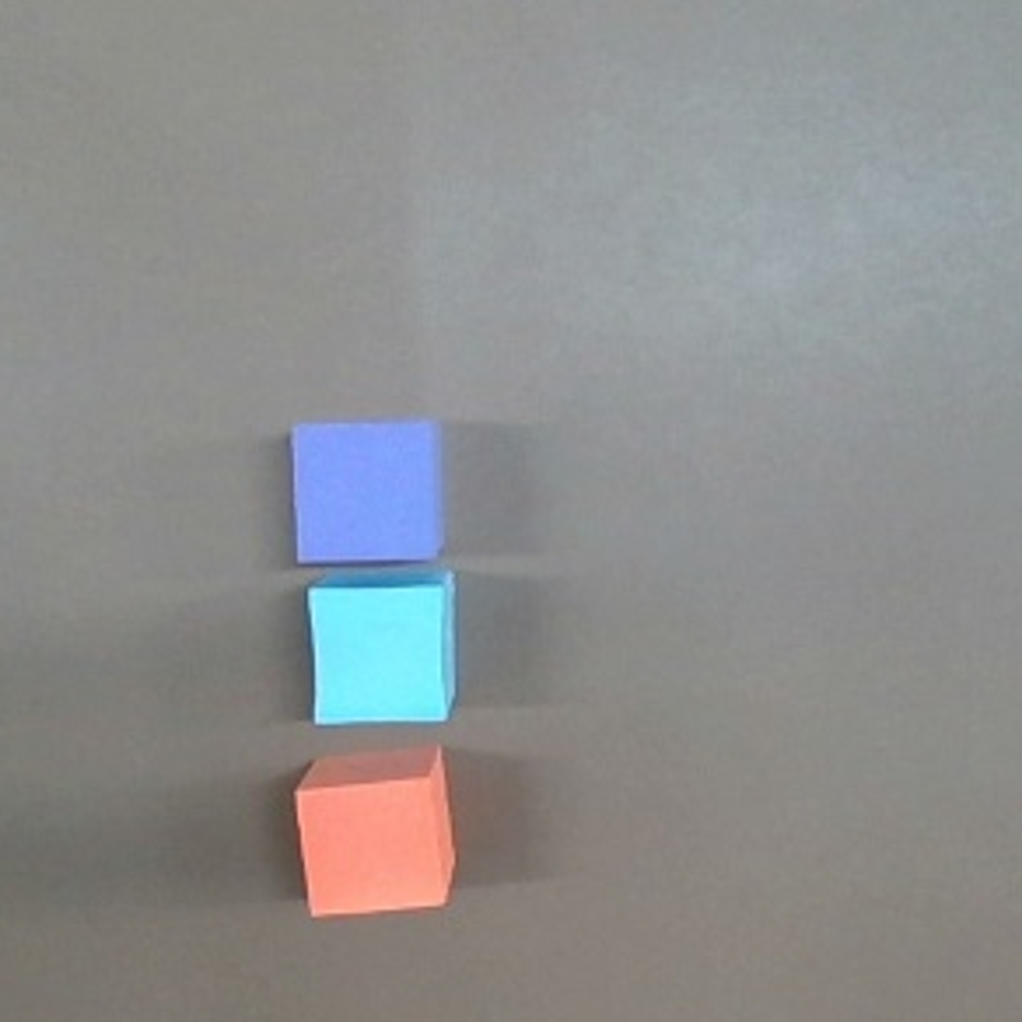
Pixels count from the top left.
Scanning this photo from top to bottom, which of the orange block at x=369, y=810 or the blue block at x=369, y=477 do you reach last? the orange block
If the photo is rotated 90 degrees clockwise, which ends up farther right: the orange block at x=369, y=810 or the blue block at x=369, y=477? the blue block
